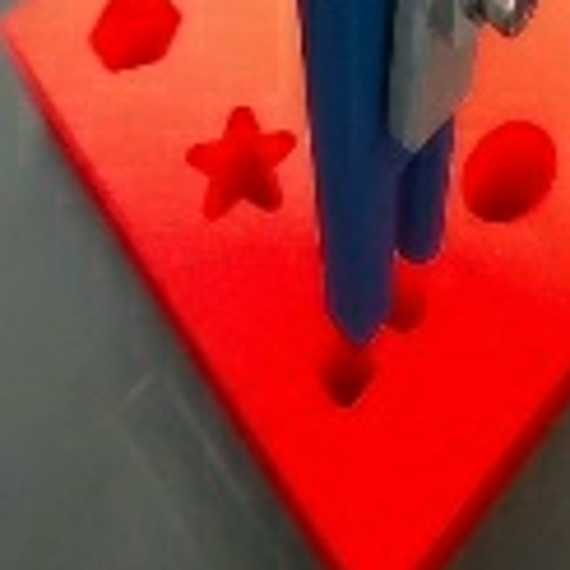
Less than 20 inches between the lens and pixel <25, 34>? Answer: yes
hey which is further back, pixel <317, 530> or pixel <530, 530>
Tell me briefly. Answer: Pixel <530, 530>, by depth.
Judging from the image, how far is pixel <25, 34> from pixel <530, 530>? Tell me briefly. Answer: Around 9.4 inches.
